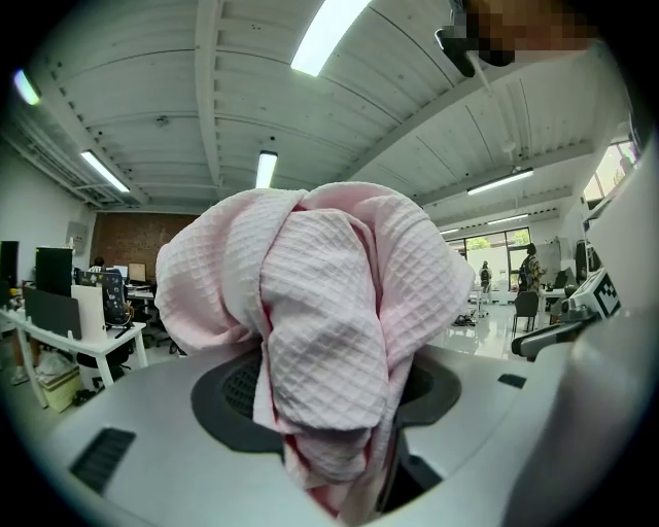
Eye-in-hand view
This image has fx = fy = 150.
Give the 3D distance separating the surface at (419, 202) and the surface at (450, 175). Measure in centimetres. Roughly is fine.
110 cm
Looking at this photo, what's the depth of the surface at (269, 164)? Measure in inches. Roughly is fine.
70 in
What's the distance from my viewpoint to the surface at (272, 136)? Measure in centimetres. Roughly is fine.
172 cm
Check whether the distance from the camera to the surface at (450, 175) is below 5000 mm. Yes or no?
Yes
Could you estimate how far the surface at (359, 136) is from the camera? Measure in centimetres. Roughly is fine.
178 cm
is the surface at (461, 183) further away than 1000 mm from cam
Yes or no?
Yes
